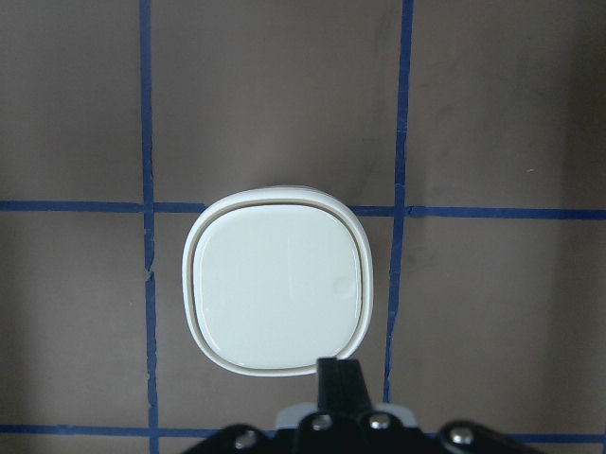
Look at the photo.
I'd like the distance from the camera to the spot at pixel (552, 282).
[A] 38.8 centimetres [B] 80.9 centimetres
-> A
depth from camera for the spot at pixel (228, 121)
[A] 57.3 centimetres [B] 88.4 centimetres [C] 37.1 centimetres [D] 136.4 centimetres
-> C
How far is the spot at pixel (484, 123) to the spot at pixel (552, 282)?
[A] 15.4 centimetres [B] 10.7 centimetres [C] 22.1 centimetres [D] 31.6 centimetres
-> A
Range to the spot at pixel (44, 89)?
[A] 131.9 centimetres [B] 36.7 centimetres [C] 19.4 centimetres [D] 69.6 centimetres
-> B
